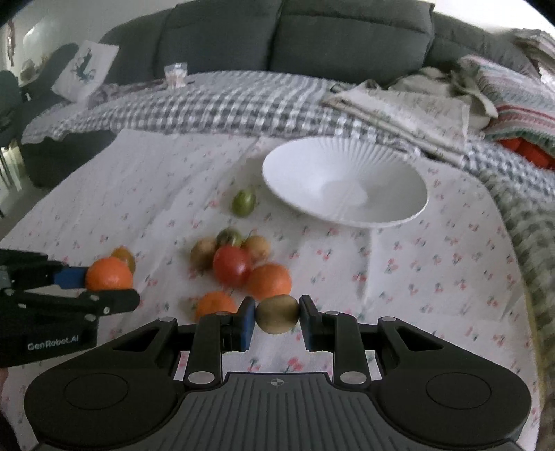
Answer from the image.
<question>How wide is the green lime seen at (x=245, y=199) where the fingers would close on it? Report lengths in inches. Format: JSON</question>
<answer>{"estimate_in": 1.0}</answer>
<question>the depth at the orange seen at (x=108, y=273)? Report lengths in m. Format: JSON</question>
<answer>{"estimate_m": 0.164}</answer>
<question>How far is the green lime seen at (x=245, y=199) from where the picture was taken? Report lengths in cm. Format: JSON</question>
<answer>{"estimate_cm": 29.5}</answer>
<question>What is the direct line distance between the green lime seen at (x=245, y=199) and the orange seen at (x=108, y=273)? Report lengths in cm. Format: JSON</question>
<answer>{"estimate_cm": 17.4}</answer>
